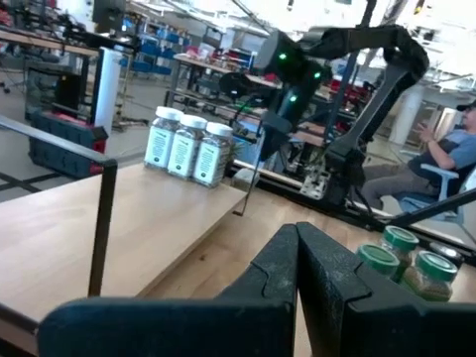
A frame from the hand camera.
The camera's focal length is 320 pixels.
the white-lidded jar located at (188, 134) how wide
Answer: 4.4 cm
Tell me the actual length of the white-lidded jar located at (188, 134).
Answer: 10.7 cm
Could you estimate how far the white-lidded jar located at (188, 134) is from the camera?
Answer: 54.6 cm
